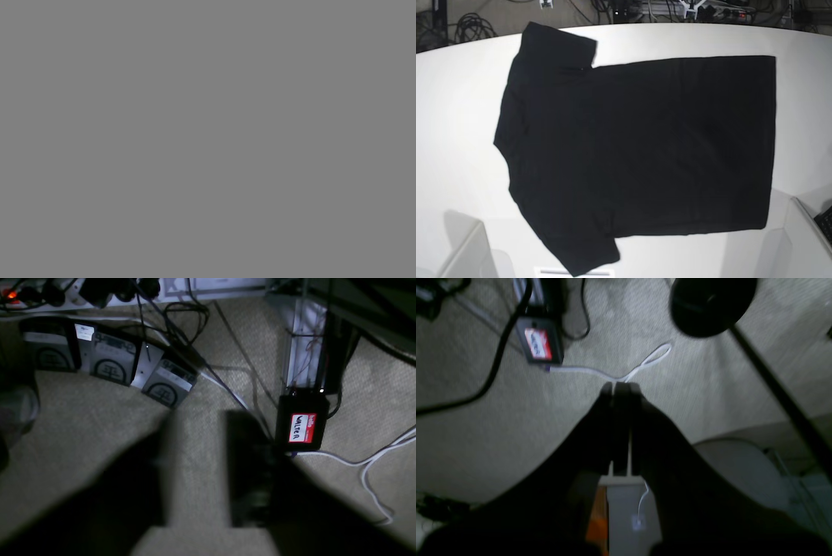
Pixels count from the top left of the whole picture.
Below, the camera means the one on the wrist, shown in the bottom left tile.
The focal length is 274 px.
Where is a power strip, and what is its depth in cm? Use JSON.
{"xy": [75, 285], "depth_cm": 45.4}
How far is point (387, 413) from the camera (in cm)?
70.0
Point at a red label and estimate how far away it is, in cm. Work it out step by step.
Location: (302, 427)
Edge pixels: (289, 427), (314, 429)
Span in pixels = √((314 − 289)² + (429 − 427)²) = 25 px
True span ≈ 5.6 cm
Depth = focal length × true span / span in pixels = 274 × 5.6 / 25 = 61.4 cm
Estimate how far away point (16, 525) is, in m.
0.980
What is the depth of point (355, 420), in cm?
71.6
